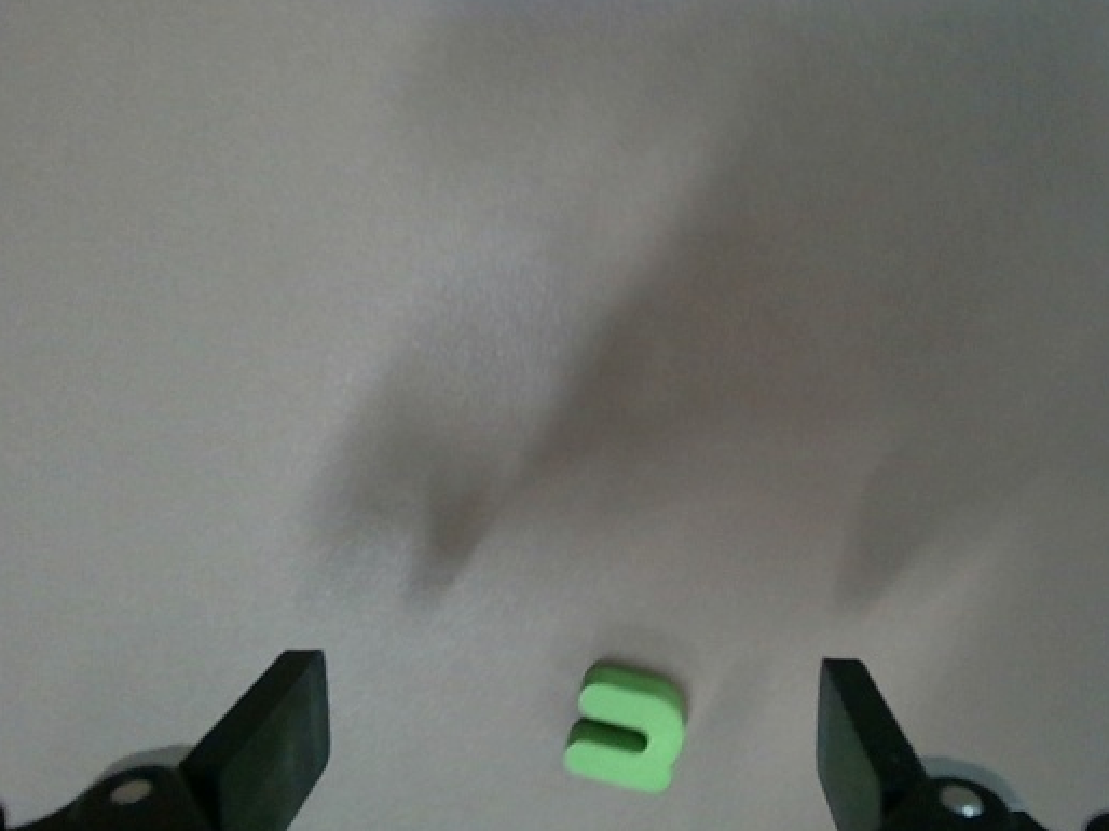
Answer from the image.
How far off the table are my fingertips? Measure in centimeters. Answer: 2.3 cm
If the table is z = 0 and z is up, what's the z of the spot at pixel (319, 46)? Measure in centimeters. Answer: 0.0 cm
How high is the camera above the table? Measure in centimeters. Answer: 17.2 cm
